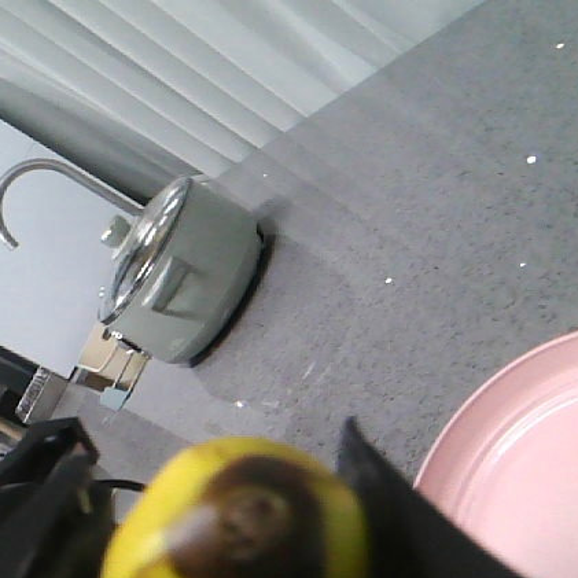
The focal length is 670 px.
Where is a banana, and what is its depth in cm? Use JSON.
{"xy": [238, 559], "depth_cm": 7.4}
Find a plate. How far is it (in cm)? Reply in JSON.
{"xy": [536, 467], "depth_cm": 35.3}
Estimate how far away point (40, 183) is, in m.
1.83
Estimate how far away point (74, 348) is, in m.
1.87
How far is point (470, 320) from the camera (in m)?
0.47
